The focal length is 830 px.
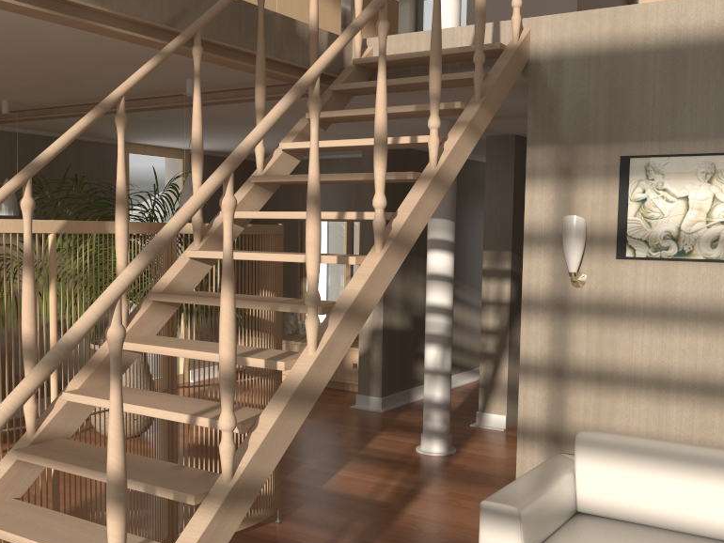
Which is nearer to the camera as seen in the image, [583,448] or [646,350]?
[583,448]

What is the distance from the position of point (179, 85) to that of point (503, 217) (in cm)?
287

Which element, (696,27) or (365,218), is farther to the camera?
(696,27)

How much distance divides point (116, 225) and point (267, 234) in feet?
3.60

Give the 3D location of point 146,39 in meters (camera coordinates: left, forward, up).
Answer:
(0.90, 3.52, 0.97)

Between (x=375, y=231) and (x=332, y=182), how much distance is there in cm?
74

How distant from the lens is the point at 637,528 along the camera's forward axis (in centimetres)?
345

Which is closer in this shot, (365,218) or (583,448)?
(365,218)

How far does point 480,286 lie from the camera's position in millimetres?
9111

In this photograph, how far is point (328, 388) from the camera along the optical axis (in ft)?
27.8

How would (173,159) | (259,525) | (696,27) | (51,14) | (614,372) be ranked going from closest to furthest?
(51,14) < (696,27) < (614,372) < (259,525) < (173,159)

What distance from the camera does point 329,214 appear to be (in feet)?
11.1

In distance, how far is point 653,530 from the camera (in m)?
3.43

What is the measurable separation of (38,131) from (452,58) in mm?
4174

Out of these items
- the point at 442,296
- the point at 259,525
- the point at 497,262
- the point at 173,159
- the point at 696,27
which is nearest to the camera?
the point at 696,27

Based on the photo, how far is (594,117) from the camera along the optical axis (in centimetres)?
406

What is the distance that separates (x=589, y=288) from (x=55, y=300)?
247cm

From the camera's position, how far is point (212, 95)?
209 inches

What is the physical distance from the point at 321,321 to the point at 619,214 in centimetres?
542

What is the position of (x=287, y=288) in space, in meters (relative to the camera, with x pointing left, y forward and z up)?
(0.83, 9.32, -0.20)

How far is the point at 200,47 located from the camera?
3589 millimetres

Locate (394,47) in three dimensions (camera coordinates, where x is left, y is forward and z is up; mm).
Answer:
(-180, 4651, 1239)

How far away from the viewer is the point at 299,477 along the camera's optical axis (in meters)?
5.41
